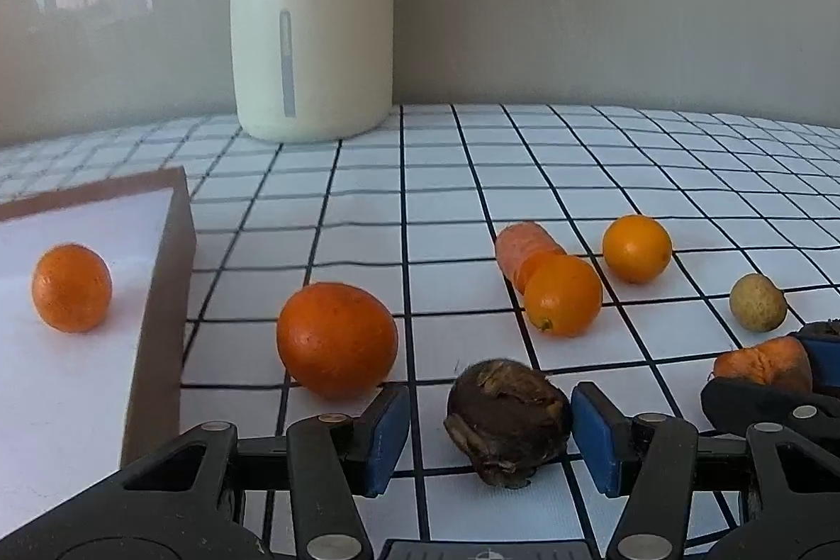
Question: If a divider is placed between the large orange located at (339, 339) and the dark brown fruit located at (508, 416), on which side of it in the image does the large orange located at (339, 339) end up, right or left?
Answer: left

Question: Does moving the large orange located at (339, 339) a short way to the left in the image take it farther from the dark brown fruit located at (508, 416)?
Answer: yes

